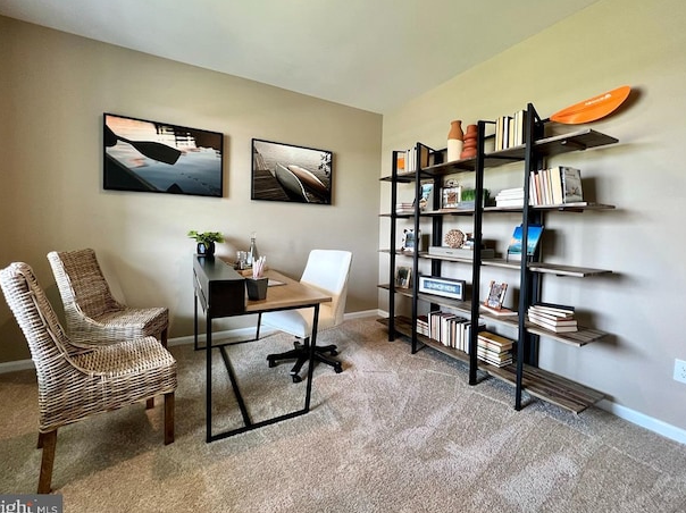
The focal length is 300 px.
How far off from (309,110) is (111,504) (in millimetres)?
3369

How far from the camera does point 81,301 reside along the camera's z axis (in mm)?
1982

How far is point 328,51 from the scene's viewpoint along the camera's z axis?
2419 millimetres

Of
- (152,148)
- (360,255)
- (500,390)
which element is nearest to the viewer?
(500,390)

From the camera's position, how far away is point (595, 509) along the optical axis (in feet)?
4.03

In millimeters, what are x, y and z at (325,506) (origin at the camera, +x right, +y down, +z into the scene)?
(-71, 1002, 1204)

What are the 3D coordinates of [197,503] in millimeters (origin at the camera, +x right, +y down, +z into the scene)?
(-585, 986, 1194)

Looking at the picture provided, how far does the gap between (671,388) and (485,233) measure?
143cm

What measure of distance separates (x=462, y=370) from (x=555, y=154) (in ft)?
5.72

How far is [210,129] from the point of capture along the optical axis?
2.75 meters

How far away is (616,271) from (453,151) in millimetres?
1375

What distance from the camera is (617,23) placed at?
181cm

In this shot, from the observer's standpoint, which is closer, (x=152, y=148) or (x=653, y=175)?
(x=653, y=175)

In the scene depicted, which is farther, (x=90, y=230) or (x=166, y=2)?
(x=90, y=230)

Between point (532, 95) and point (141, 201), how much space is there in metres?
3.28

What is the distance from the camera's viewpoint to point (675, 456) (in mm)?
1536

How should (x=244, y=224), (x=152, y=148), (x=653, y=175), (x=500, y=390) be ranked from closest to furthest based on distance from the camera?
1. (x=653, y=175)
2. (x=500, y=390)
3. (x=152, y=148)
4. (x=244, y=224)

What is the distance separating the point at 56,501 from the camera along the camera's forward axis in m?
1.18

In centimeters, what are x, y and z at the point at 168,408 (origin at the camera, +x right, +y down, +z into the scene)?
(-87, 76, 148)

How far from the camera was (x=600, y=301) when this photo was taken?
193 cm

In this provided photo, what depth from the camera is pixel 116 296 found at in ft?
8.19

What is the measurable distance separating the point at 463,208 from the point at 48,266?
10.8 feet
